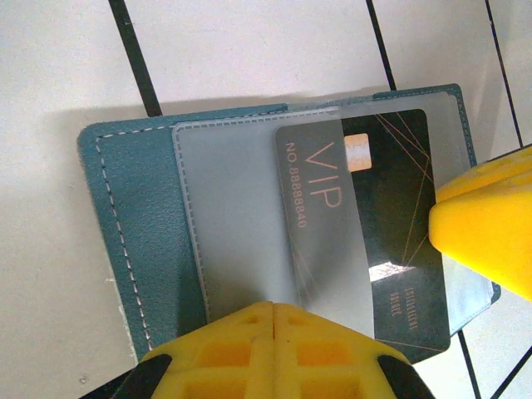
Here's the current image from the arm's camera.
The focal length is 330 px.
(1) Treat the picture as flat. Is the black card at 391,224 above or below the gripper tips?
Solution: above
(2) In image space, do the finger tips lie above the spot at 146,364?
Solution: yes
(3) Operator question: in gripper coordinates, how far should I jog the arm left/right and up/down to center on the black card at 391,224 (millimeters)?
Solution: right 38 / up 21
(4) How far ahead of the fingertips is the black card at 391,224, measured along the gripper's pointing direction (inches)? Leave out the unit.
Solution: 0.7
